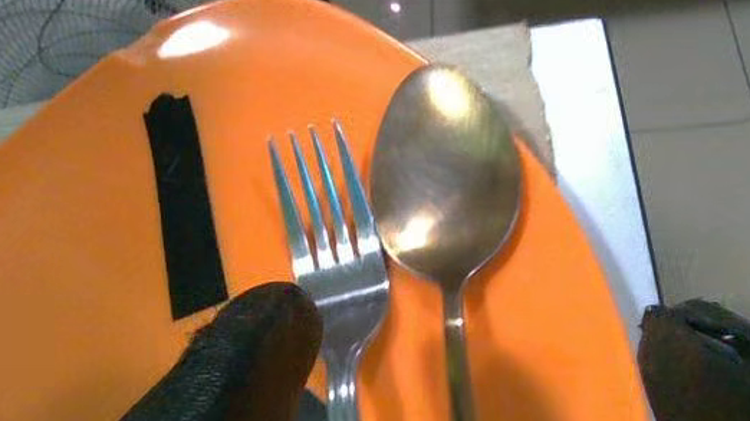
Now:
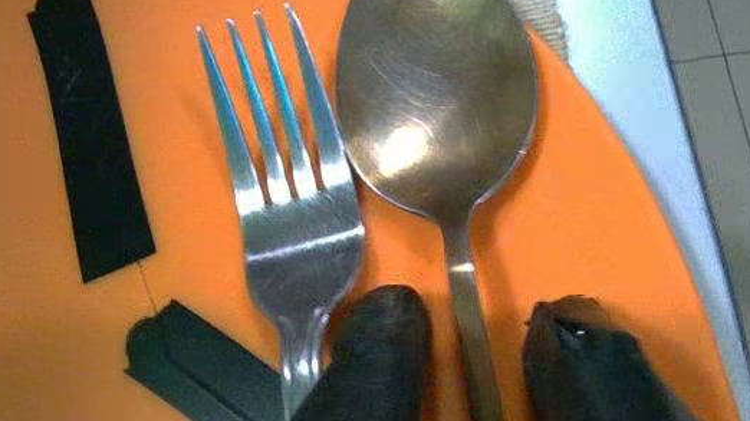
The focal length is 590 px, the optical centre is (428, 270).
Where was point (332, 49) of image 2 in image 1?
[369, 150]
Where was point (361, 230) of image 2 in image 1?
[386, 286]
